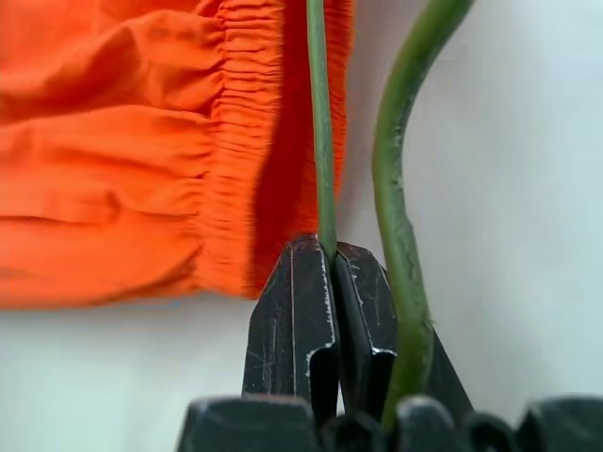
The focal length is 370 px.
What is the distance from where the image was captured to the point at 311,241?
0.264 feet

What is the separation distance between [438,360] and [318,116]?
0.181 feet

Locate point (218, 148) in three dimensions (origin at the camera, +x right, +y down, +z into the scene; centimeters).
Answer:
(-2.4, -2.2, 11.4)

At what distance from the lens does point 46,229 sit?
14.0 cm

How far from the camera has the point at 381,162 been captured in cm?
5.8

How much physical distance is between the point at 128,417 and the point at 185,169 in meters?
0.126

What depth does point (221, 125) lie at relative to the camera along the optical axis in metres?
0.116

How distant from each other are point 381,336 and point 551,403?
0.023m

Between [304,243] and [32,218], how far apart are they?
4.77 inches

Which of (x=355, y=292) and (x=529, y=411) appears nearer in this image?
(x=529, y=411)

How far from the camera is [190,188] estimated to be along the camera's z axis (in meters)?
0.116

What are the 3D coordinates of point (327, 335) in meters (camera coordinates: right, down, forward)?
(0.005, 0.018, 0.058)

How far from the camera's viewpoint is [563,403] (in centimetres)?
4.5

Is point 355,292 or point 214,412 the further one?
point 355,292

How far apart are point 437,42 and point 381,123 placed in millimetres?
14

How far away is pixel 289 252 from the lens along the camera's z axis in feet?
0.249

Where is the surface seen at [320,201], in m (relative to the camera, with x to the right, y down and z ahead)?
(0.005, -0.005, 0.087)

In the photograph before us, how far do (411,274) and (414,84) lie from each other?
0.093 ft

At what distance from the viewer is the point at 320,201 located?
0.087m

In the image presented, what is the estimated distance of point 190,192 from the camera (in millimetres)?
115

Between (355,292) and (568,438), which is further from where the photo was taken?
(355,292)
